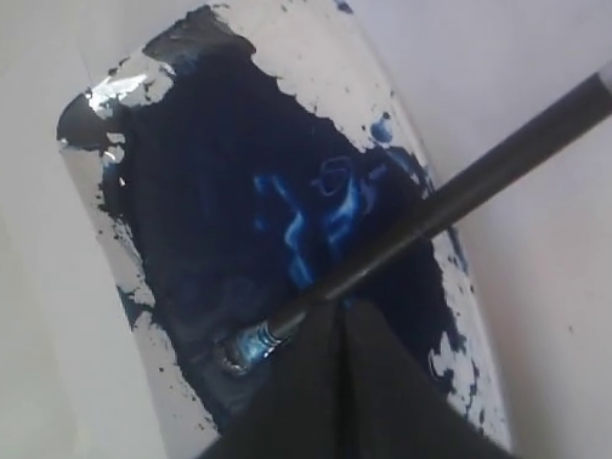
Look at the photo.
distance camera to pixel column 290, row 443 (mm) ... 74
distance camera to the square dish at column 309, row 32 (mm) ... 208
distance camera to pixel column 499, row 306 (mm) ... 201
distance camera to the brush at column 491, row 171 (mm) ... 170
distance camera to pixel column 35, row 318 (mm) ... 538
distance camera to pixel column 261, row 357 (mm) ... 303
